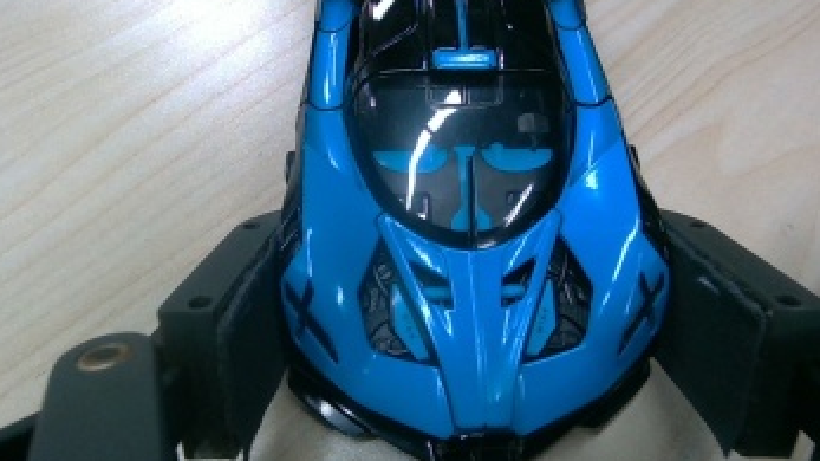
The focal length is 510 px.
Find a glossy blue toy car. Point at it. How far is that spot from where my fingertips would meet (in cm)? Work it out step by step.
Where the fingertips would meet: pixel (462, 244), depth ≈ 11.4 cm
Glossy blue toy car: pixel (476, 254), depth ≈ 7.8 cm
Ahead = object depth - fingertip depth = 7.8 - 11.4 = -3.6 cm
Right of the fingertips ≈ -0.1 cm
Down from the fingertips ≈ -0.1 cm
Straight-line distance = √(ahead² + right² + down²) = √((-3.6)² + (-0.1)² + (-0.1)²) = 3.6 cm
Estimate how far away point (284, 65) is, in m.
0.141
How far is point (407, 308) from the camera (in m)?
0.077
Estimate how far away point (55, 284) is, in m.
0.109
